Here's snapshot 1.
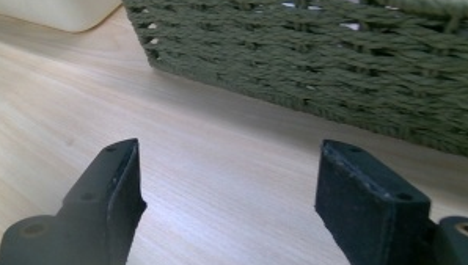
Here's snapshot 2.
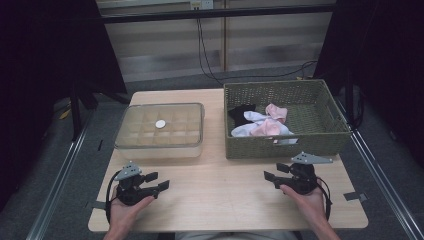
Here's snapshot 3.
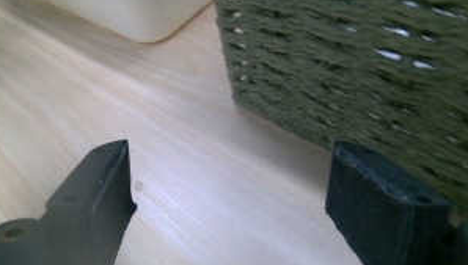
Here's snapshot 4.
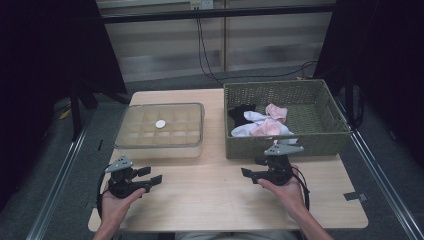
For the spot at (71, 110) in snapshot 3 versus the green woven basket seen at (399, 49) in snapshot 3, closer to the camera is the green woven basket seen at (399, 49) in snapshot 3.
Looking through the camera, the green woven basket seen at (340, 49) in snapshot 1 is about 0.15 metres away.
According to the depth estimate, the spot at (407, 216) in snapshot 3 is 0.07 metres from the camera.
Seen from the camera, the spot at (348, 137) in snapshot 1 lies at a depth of 0.18 metres.
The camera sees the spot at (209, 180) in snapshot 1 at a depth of 0.18 metres.
